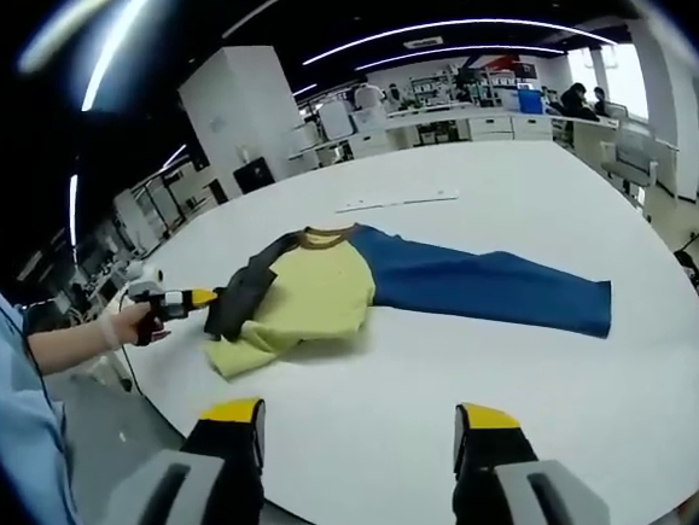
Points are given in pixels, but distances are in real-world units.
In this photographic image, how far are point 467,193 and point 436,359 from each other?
407mm

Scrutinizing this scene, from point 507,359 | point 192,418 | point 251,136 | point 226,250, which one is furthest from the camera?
point 251,136

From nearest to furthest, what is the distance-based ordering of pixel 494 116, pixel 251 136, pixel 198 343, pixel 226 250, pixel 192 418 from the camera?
pixel 192 418, pixel 198 343, pixel 226 250, pixel 494 116, pixel 251 136

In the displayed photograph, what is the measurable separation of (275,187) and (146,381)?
3.598 ft

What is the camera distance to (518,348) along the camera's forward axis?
0.647 ft

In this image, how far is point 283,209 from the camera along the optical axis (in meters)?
0.84

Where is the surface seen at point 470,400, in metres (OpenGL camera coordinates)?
(0.104, -0.116, -0.177)

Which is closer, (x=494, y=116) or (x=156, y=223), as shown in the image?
(x=494, y=116)

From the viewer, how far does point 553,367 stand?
0.536 ft

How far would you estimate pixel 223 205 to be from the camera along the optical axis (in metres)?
1.50

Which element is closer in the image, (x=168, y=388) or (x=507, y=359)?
(x=507, y=359)

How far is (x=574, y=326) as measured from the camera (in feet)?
0.60

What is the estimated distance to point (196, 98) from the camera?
2328mm

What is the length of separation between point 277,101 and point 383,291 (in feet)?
11.09

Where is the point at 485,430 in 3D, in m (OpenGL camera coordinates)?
(0.050, -0.061, -0.069)

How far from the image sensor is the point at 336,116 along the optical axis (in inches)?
89.34

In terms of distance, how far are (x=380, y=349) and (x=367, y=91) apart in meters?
4.76

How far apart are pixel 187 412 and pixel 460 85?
6568 millimetres

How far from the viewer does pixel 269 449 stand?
191 millimetres

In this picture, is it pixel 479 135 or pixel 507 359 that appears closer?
pixel 507 359

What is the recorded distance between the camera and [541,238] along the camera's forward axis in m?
0.31

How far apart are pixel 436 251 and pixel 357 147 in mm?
2257

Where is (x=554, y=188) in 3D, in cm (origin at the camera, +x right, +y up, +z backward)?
(44.9, 17.7, -41.2)
